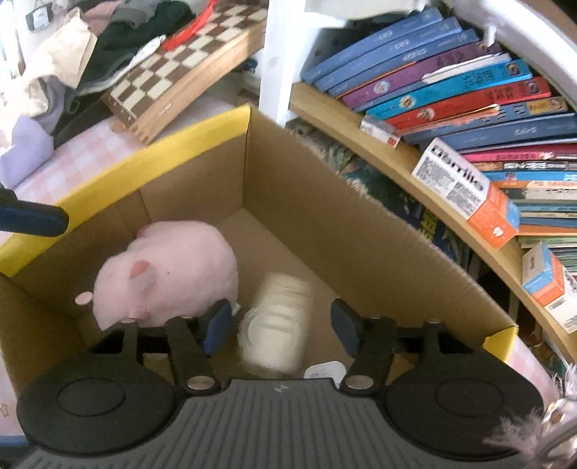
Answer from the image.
### How far do you reckon the point at (x=444, y=75) is from the chessboard at pixel (x=180, y=68)? In mm, please. A rough figure will do.
The chessboard at pixel (x=180, y=68) lies at a distance from the point at (x=444, y=75) of about 326 mm.

### distance camera the point at (x=337, y=290)
In mm, please. A rough figure will do.
The distance from the camera to the point at (x=337, y=290) comes out to 228 mm.

### Please report the distance between the lens and the point at (x=217, y=141). In mm, please. A rough figure will do.
From where the picture was taken, the point at (x=217, y=141) is about 180 mm away.

